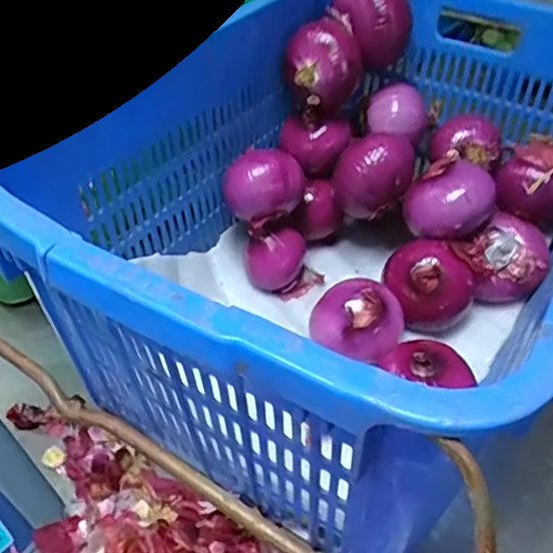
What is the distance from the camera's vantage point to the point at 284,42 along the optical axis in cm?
68.1

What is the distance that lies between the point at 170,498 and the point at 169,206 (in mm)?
293

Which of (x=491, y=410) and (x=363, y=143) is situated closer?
(x=491, y=410)

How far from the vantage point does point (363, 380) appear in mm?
270

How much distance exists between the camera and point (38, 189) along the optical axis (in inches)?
17.90

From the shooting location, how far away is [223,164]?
0.68 m

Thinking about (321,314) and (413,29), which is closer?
(321,314)

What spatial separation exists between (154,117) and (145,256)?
142mm

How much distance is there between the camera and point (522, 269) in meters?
0.62

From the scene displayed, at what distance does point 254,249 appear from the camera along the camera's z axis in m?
0.67

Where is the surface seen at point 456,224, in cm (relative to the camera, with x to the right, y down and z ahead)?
(18.8, -5.4, 61.1)

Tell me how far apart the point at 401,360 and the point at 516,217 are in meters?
0.22

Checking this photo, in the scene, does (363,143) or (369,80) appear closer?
(363,143)

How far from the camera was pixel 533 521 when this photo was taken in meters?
0.51

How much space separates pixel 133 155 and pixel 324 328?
0.25 meters

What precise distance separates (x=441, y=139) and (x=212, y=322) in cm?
50.9

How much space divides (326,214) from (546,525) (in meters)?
0.40

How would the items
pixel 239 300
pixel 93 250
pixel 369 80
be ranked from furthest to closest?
pixel 369 80, pixel 239 300, pixel 93 250

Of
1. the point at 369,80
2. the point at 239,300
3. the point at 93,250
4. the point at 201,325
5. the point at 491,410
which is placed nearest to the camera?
the point at 491,410

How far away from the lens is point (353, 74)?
0.66 m

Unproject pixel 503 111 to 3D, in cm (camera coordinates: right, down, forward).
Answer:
(27.1, -19.6, 69.6)

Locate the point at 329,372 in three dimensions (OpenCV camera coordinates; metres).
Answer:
(0.025, 0.045, 0.275)

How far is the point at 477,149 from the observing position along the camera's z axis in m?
0.68
